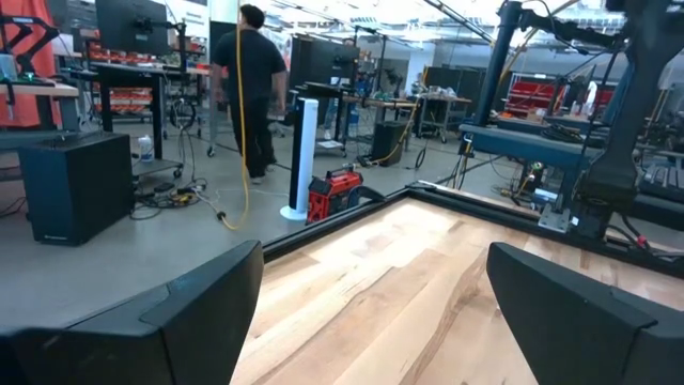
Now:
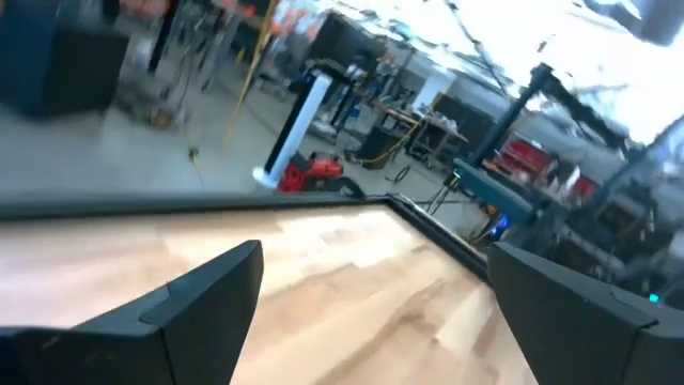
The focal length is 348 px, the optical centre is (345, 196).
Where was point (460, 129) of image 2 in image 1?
[458, 93]
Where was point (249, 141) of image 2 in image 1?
[267, 185]
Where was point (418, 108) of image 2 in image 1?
[411, 90]
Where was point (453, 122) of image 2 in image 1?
[449, 89]
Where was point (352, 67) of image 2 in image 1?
[334, 78]
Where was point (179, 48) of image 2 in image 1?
[174, 128]
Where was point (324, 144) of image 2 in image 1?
[336, 160]
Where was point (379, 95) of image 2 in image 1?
[370, 94]
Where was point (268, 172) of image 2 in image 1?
[295, 207]
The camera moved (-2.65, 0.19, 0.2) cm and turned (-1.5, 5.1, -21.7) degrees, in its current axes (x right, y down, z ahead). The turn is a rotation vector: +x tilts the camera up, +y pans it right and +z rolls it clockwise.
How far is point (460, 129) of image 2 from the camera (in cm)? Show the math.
In image 1: (458, 93)
Lens distortion: small
With the camera's turn undone = (458, 93) rotated by (1.5, -5.1, 21.7) degrees = (457, 129)
Shift in x = 457 - 460 = -3 px, too small to triangulate
Depth by eye ≈ 480.0 cm
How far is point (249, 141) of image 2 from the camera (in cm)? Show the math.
In image 1: (267, 185)
Lens distortion: small
With the camera's turn undone = (267, 185) rotated by (1.5, -5.1, 21.7) degrees = (246, 141)
Shift in x = 246 - 249 = -3 px, too small to triangulate
Depth by eye ≈ 317.5 cm
